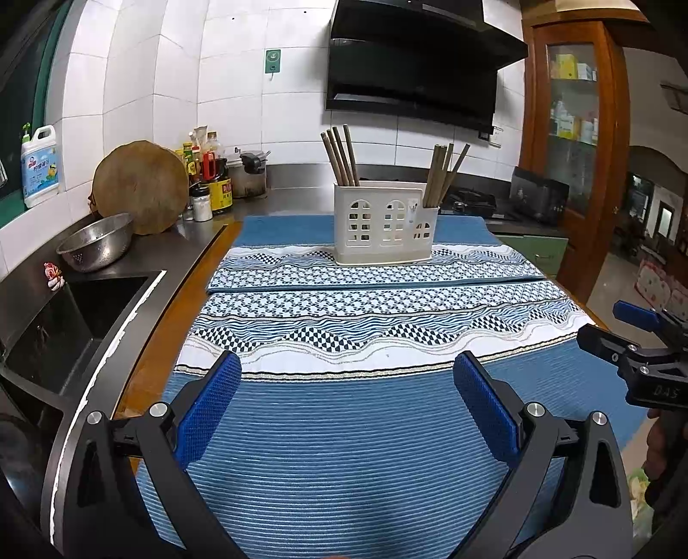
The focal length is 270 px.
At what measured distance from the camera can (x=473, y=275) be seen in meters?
0.459

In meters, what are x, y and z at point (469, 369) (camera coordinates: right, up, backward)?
(0.048, -0.036, -0.093)

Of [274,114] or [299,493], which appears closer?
[299,493]

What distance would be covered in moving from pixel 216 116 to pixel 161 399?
1249 mm

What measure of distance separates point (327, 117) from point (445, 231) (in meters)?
0.838

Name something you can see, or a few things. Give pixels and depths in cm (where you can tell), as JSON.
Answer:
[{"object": "steel colander", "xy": [96, 247]}, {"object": "blue patterned mat", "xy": [366, 412], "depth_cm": 23.2}, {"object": "white utensil holder", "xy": [385, 223], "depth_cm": 45.0}, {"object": "round wooden board", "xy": [141, 189], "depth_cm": 58.8}, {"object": "black sink", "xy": [72, 318]}]

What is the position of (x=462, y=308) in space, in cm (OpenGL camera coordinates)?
(17.9, -4.7, -38.3)

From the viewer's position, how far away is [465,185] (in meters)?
1.317

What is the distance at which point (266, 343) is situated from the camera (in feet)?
1.001

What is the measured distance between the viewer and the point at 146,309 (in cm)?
36.1

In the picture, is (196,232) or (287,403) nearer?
(287,403)

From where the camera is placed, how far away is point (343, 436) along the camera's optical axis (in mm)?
209

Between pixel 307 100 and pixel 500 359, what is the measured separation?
124.1 centimetres

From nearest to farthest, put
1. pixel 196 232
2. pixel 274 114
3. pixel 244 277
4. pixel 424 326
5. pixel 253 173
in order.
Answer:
pixel 424 326
pixel 244 277
pixel 196 232
pixel 253 173
pixel 274 114

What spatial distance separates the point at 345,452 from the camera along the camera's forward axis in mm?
195

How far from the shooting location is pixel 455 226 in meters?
0.672

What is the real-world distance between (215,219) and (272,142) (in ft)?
1.828

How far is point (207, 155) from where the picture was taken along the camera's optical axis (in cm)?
72.0
